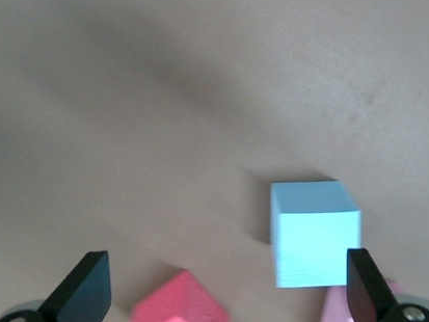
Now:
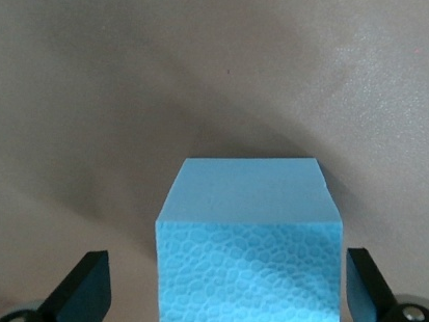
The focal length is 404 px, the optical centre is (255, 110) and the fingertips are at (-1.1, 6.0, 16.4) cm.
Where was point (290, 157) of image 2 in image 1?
[320, 180]
